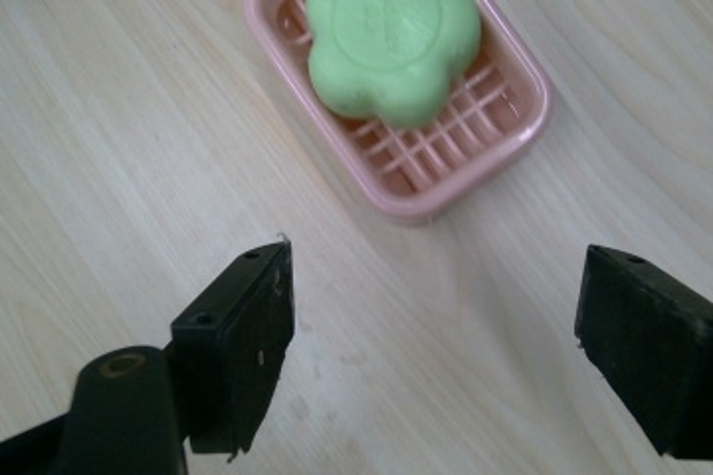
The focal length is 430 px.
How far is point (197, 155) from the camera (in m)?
0.207
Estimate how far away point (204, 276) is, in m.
0.205
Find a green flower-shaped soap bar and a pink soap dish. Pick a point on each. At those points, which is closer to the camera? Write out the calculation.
Green flower-shaped soap bar: at (395, 46), depth ≈ 15.1 cm
Pink soap dish: at (416, 167), depth ≈ 18.3 cm
Depths: 15.1 < 18.3
Closer to the camera: green flower-shaped soap bar
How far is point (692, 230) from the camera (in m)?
0.189
